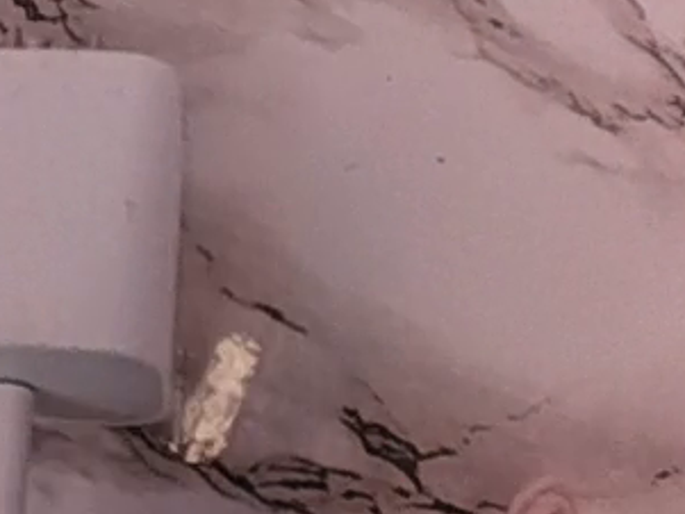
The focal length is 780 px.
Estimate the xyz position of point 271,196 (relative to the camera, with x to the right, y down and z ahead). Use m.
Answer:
(-0.011, -0.009, 0.123)

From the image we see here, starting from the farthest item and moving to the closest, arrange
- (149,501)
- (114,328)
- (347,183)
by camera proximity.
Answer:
(347,183), (149,501), (114,328)

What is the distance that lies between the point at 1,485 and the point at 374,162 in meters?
0.078

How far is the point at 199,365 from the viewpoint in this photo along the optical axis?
11.2 cm

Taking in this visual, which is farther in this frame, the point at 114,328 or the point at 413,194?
the point at 413,194

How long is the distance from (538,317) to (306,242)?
0.039 m

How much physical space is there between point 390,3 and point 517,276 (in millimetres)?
55

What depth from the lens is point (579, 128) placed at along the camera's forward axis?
139mm

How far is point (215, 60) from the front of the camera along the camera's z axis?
12.9 centimetres

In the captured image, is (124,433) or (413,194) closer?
(124,433)

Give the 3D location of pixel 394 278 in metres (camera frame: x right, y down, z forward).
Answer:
(0.008, 0.003, 0.122)

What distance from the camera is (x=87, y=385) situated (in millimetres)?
83

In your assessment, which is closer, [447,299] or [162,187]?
[162,187]

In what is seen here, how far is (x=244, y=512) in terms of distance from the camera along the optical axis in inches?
4.18

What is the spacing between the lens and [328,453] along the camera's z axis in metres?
0.111

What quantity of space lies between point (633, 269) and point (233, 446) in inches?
2.94

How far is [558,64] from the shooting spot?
0.143 meters

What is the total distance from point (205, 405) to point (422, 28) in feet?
0.254

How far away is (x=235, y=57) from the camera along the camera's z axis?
13.0cm

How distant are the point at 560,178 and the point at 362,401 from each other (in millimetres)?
54

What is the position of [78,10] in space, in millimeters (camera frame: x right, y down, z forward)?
(-45, -44, 128)

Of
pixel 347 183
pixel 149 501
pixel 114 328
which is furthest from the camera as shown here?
pixel 347 183

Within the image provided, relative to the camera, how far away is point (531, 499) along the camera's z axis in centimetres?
11.5
